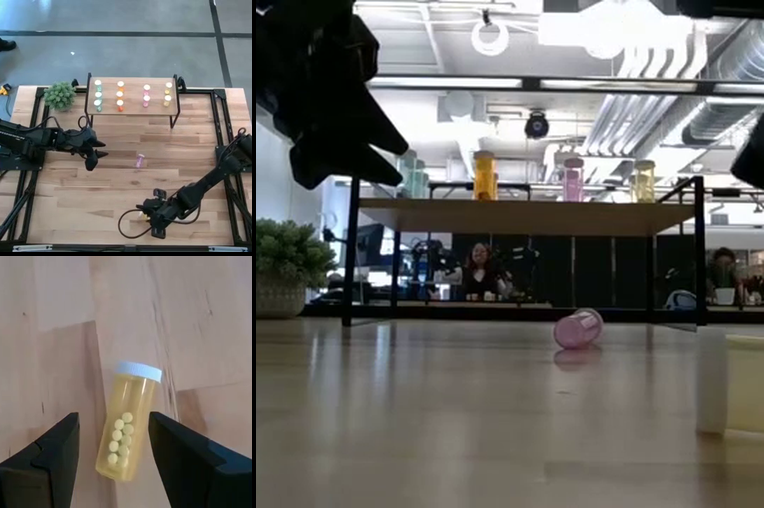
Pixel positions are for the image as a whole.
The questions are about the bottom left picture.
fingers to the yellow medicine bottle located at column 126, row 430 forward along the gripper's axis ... 2.2 centimeters
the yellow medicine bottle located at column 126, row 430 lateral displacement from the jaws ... right by 0.7 centimeters
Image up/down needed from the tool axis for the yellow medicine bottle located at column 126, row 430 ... down
